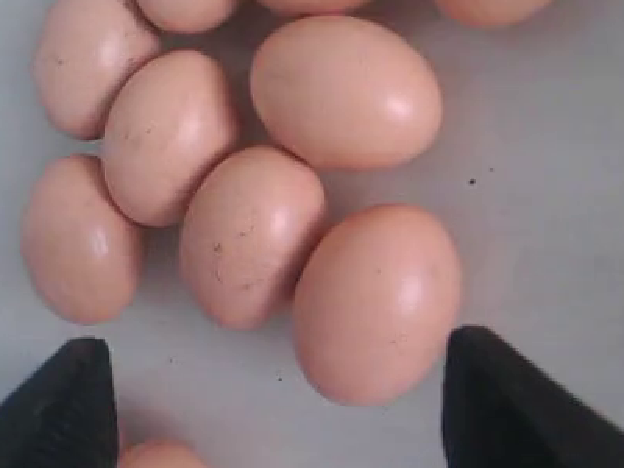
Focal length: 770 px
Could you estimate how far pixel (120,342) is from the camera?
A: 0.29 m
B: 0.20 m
A
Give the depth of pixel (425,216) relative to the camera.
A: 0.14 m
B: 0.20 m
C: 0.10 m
B
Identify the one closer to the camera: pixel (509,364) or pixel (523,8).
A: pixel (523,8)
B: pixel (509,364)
B
